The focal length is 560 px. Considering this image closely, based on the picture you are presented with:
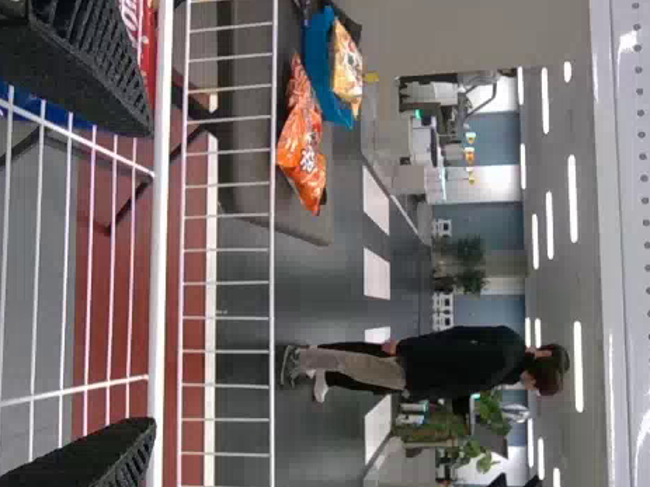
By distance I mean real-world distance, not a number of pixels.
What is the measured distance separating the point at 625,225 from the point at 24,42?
0.369 metres

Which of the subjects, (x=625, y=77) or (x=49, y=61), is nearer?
(x=49, y=61)

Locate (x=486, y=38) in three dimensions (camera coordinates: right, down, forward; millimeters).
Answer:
(560, -710, 1905)

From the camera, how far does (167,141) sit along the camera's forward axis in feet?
1.583

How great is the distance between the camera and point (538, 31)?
184.6 cm

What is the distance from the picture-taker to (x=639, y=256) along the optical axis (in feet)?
1.190

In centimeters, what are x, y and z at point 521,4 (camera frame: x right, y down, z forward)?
(61.9, -75.2, 172.5)

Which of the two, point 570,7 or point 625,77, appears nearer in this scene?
point 625,77

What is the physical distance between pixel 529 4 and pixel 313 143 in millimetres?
919

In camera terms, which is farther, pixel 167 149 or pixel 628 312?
pixel 167 149

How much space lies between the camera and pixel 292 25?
139.2cm

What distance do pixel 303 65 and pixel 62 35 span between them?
1.406 m

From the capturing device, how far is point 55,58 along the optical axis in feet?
0.396

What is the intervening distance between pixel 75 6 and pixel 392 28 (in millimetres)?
1940

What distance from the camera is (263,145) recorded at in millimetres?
1166

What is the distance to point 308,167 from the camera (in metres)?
1.292

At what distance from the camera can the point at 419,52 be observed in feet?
6.630

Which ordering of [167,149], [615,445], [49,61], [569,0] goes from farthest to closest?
[569,0], [167,149], [615,445], [49,61]

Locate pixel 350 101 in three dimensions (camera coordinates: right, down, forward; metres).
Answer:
(0.074, -0.395, 1.570)

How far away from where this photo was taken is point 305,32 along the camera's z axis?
1.471 metres

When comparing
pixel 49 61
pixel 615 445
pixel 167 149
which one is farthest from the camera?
pixel 167 149

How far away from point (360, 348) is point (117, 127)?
3.436 m

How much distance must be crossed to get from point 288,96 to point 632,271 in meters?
1.031
